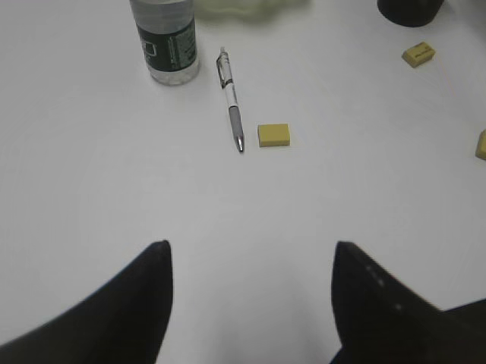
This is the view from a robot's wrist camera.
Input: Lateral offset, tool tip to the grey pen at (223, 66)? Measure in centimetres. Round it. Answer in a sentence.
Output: The horizontal offset in the image from the tool tip to the grey pen at (223, 66) is 3 centimetres to the left.
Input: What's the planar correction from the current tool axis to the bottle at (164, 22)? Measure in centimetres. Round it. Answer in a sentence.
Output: The gripper should go 8 centimetres to the left and 7 centimetres up.
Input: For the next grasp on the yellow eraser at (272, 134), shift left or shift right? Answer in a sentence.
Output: Relative to my fingers, the yellow eraser at (272, 134) is on my right.
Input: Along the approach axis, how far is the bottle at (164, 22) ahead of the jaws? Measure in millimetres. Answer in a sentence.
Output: The approach-axis offset between the TCP and the bottle at (164, 22) is 275 millimetres.
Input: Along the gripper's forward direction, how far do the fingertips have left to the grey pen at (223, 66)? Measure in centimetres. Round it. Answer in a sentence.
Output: Along the tool axis, the grey pen at (223, 66) sits beyond the tool tip by 35 centimetres.
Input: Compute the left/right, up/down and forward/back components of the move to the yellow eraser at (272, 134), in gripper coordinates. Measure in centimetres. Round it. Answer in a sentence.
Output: Move the gripper 3 centimetres to the right, 3 centimetres down and 27 centimetres forward.
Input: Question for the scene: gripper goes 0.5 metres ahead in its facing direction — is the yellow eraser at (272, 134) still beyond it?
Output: no
